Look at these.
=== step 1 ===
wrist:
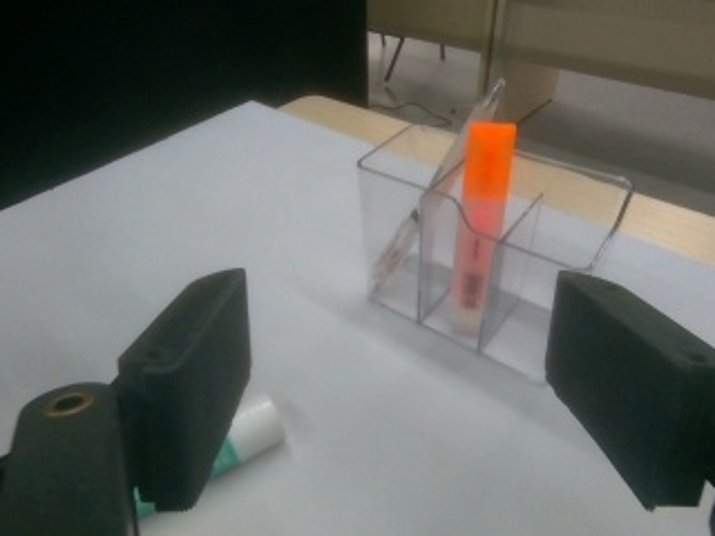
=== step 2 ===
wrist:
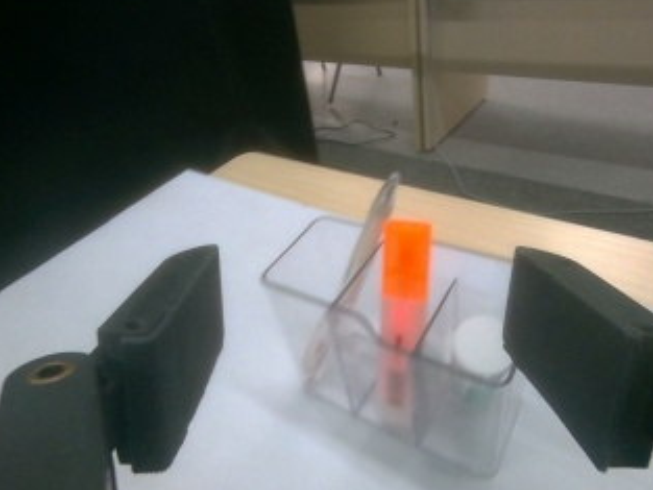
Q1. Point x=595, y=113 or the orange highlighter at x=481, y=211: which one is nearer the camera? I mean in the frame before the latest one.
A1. I'd say the orange highlighter at x=481, y=211.

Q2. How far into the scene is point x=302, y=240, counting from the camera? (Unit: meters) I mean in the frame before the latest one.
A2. Roughly 0.378 m.

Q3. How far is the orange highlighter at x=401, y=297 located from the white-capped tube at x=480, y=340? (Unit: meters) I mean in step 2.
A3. Roughly 0.050 m.

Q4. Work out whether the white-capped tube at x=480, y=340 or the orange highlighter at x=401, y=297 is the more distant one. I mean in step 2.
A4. The farther one is the orange highlighter.

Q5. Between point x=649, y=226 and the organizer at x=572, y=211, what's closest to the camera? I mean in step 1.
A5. That's the organizer at x=572, y=211.

